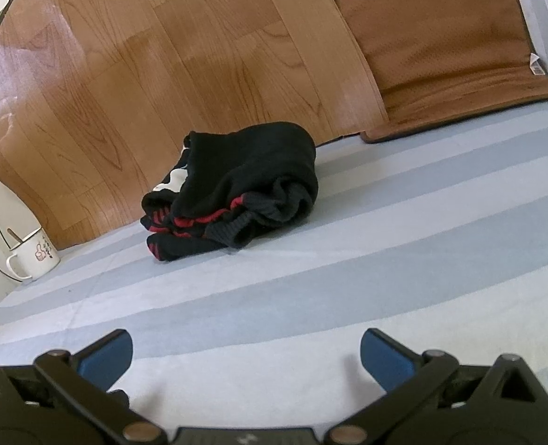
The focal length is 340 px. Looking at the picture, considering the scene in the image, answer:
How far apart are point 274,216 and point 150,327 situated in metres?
0.143

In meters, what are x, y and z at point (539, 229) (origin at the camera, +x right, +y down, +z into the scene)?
(0.174, 0.001, 0.176)

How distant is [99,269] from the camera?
46.3 centimetres

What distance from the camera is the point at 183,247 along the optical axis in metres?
0.356

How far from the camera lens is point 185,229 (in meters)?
0.361

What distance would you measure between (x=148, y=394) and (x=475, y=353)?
0.196m

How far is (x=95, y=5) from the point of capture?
459 mm

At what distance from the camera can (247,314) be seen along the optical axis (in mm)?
235

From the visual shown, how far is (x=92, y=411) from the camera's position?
0.185 ft

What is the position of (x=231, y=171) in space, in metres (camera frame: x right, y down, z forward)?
(-0.043, -0.053, 0.350)

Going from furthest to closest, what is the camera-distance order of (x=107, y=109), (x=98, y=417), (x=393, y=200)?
(x=107, y=109)
(x=393, y=200)
(x=98, y=417)

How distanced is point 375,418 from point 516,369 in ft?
0.145

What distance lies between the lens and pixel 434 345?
0.150 m

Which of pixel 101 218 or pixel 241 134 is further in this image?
pixel 101 218

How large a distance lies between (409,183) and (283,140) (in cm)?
14.1

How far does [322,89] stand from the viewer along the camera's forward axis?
535 millimetres

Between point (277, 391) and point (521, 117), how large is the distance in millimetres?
401

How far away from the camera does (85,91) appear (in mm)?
534

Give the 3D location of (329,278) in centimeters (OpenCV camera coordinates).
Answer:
(3.8, 3.8, 23.2)

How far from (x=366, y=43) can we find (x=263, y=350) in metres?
0.490

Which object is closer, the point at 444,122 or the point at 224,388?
the point at 224,388

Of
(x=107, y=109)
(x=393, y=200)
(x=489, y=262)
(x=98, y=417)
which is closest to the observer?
(x=98, y=417)

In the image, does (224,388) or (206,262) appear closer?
(224,388)
